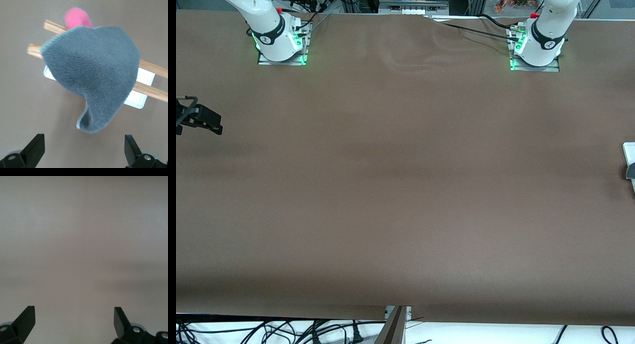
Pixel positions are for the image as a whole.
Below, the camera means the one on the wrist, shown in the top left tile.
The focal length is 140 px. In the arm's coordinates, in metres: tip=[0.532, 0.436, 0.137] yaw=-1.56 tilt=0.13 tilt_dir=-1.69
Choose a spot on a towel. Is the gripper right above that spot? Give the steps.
Towel: at (92, 66)
Spot straight below the gripper: (80, 103)
Error right in the picture ~ 0.007 m
Error up in the picture ~ 0.083 m
Picture right, in the arm's axes = (cos(yaw), sin(yaw)) = (cos(-1.56), sin(-1.56)) = (0.011, -1.000)
Picture up, in the arm's axes = (-sin(yaw), cos(yaw)) = (1.000, 0.011)
Move = error right * picture right + error up * picture up = 0.007 * (0.011, -1.000) + 0.083 * (1.000, 0.011) = (0.083, -0.006) m
New position = tip + move = (0.532, 0.436) + (0.083, -0.006) = (0.615, 0.430) m
Length of the move = sqrt(0.083**2 + (-0.006)**2) = 0.083 m
Lined up (within 0.02 m)? 0.083 >= 0.02, so no
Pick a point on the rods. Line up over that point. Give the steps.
Rods: at (162, 71)
Spot straight below the gripper: (80, 103)
Error right in the picture ~ 0.129 m
Error up in the picture ~ 0.077 m
Picture right, in the arm's axes = (cos(yaw), sin(yaw)) = (cos(-1.56), sin(-1.56)) = (0.011, -1.000)
Picture up, in the arm's axes = (-sin(yaw), cos(yaw)) = (1.000, 0.011)
Move = error right * picture right + error up * picture up = 0.129 * (0.011, -1.000) + 0.077 * (1.000, 0.011) = (0.078, -0.128) m
New position = tip + move = (0.532, 0.436) + (0.078, -0.128) = (0.610, 0.308) m
Length of the move = sqrt(0.078**2 + (-0.128)**2) = 0.150 m
Lined up before the move (within 0.02 m)? 0.150 >= 0.02, so no
